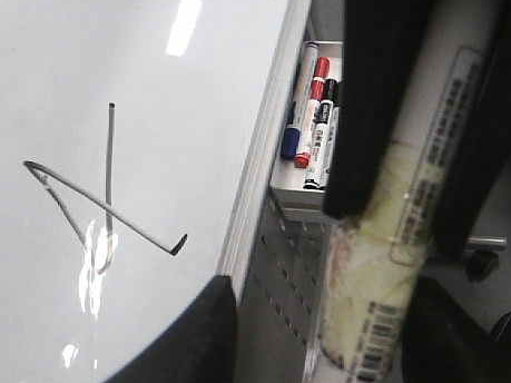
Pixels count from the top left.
Check the distance from my fingertips to the white marker seen at (410, 237).
approximately 0.029 m
